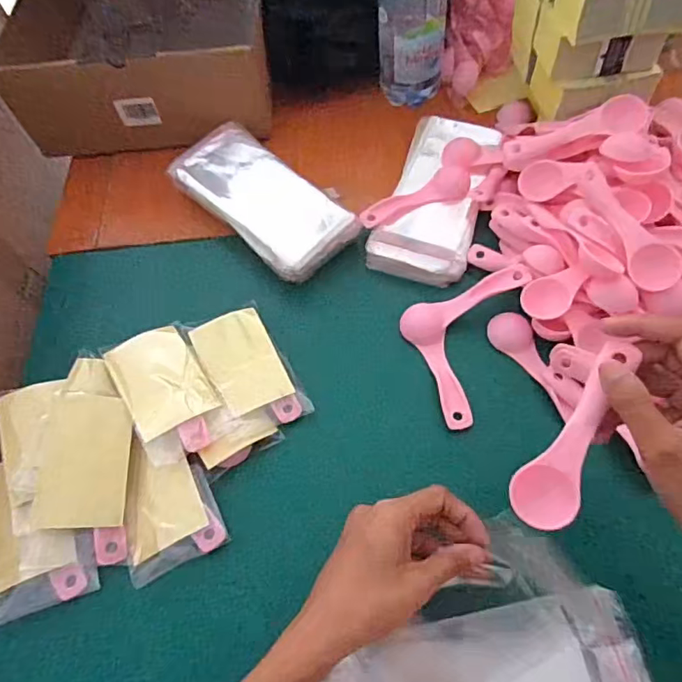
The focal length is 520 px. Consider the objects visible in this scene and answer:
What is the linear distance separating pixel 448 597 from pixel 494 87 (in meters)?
0.523

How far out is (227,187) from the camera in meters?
0.487

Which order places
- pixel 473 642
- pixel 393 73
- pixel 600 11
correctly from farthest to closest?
pixel 393 73
pixel 600 11
pixel 473 642

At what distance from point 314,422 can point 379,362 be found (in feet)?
0.250

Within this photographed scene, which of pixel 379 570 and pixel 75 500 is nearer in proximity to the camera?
pixel 379 570

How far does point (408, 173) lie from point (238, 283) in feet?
0.657

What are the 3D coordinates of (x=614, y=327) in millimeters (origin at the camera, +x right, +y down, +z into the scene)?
(153, -8, 290)

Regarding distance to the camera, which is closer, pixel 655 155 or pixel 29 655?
pixel 29 655

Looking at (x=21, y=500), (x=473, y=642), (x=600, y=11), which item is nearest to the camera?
(x=473, y=642)

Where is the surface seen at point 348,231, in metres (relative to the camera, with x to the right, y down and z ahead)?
(0.007, -0.097, 0.462)

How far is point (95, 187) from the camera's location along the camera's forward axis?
0.550m

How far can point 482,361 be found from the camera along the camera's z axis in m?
0.426

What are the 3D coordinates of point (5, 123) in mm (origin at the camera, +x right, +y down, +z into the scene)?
(-348, -225, 536)

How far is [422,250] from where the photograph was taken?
18.23 inches

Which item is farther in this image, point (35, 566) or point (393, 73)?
point (393, 73)

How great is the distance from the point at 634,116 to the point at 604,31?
7.4 centimetres

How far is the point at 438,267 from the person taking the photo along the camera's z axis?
0.455 metres

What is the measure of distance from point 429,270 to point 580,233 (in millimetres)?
124

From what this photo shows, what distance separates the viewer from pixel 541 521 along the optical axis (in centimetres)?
29.2

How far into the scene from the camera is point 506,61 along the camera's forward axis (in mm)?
567

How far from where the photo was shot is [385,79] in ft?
1.808

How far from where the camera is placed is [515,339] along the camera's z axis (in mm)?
430

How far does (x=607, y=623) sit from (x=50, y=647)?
1.157 ft
